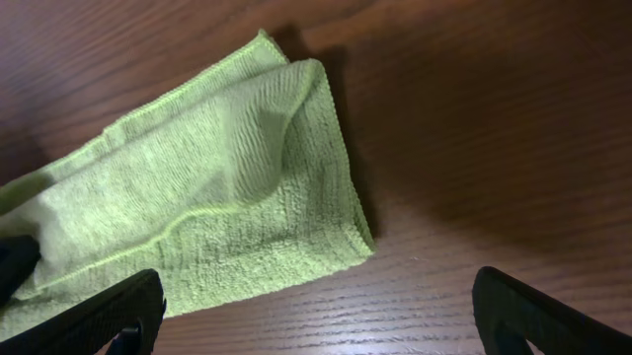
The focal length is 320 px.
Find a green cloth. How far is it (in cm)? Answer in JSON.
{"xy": [204, 195], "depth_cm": 15.9}
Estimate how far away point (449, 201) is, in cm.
13.9
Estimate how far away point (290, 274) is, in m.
0.154
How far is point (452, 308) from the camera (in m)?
0.138
